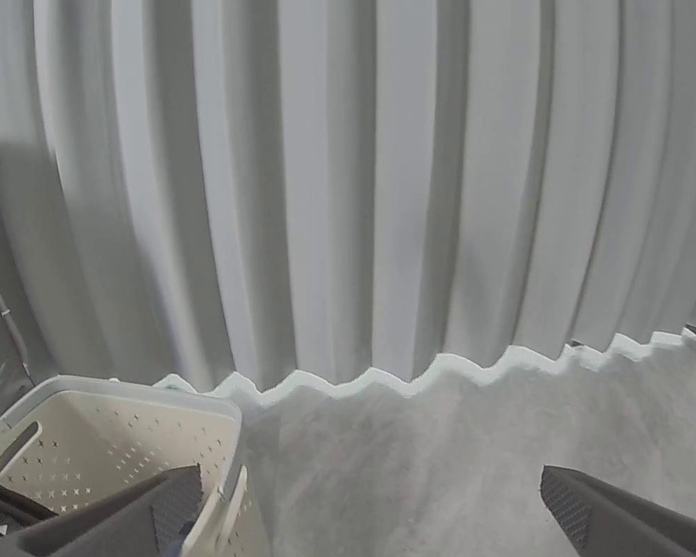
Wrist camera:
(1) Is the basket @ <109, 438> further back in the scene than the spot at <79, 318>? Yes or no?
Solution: no
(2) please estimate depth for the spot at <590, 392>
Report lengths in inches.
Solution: 34.9
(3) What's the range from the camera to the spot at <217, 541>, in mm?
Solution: 318
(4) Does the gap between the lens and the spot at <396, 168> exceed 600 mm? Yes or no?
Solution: yes
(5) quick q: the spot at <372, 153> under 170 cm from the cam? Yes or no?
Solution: yes
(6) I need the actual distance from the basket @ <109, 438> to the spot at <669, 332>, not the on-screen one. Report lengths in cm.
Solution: 165.3
